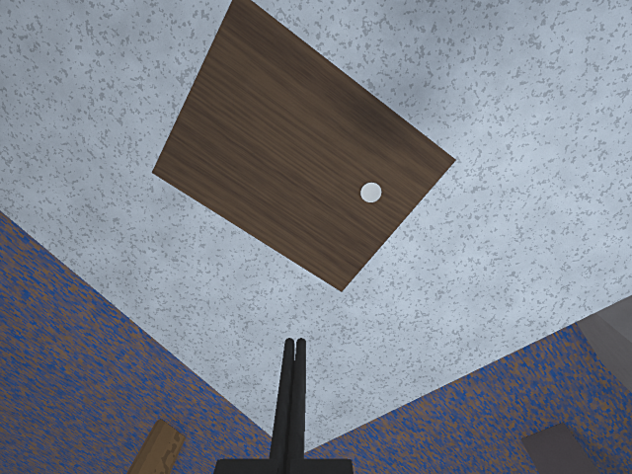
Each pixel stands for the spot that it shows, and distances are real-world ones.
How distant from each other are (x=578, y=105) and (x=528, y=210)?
12.2cm

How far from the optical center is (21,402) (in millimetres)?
1877

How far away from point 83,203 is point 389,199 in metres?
0.40

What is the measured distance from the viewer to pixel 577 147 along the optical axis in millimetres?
363

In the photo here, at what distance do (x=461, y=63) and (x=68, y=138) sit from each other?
46.5 centimetres

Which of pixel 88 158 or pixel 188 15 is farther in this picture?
pixel 88 158

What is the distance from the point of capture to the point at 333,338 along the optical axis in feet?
1.61

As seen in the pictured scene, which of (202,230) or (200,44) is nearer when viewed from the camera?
(200,44)

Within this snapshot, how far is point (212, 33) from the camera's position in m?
0.34

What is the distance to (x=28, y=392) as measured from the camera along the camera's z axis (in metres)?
1.84

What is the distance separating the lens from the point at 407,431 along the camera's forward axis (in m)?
1.77

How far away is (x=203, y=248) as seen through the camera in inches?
17.44

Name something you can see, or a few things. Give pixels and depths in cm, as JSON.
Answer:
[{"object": "coin", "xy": [370, 192], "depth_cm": 39.5}]

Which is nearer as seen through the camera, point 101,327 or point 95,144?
point 95,144

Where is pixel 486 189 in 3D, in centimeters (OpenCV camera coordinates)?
(20.6, -5.8, 38.8)

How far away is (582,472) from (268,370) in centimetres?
183.8

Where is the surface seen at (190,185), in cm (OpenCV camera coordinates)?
(-16.0, -6.6, 40.7)

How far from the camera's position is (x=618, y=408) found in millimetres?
1615
